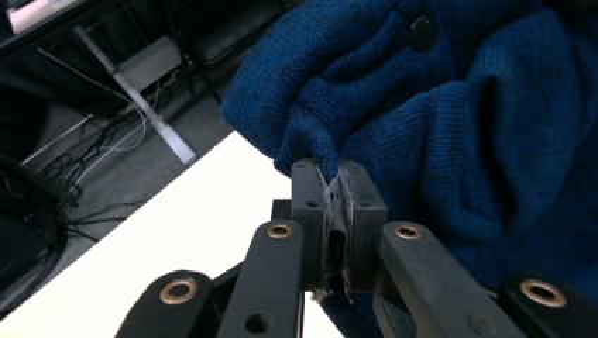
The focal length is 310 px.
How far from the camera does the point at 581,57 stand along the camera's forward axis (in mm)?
134

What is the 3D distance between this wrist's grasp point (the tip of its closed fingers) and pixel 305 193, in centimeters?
3.1

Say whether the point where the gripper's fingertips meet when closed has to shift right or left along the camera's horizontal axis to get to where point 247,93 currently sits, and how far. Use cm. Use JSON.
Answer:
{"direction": "left", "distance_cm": 2.7}

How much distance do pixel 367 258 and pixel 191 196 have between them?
35.5 cm

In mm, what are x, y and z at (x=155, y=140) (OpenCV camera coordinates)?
(-810, -165, 1724)

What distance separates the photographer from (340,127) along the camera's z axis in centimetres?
10.1

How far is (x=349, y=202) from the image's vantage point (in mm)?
81

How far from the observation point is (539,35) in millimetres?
125

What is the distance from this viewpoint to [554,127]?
13.5cm

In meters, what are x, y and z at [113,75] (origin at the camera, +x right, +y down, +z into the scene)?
(-0.850, -0.431, 1.391)

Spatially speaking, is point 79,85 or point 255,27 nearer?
point 255,27

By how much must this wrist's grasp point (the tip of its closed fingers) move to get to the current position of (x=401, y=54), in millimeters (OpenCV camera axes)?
(34, -56, 15)

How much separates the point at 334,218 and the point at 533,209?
0.09 m

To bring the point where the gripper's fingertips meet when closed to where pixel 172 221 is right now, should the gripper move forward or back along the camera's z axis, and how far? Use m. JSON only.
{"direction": "forward", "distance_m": 0.265}

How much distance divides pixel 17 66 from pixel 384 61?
203.1 cm

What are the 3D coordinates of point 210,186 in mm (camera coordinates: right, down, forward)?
(-115, 23, 398)

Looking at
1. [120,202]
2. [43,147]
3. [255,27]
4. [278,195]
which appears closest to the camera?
[278,195]

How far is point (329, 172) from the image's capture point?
9.4 cm

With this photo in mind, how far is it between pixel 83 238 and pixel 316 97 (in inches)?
66.50

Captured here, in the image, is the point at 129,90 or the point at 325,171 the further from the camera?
the point at 129,90

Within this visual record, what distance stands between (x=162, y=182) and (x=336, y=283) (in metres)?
1.55

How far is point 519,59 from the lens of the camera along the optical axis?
0.11 meters

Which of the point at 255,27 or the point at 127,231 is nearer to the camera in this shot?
the point at 127,231

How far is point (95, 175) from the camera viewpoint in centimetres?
168.6

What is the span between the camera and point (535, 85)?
0.12 m

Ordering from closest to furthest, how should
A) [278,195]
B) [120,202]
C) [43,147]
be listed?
1. [278,195]
2. [120,202]
3. [43,147]

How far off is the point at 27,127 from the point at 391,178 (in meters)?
2.29
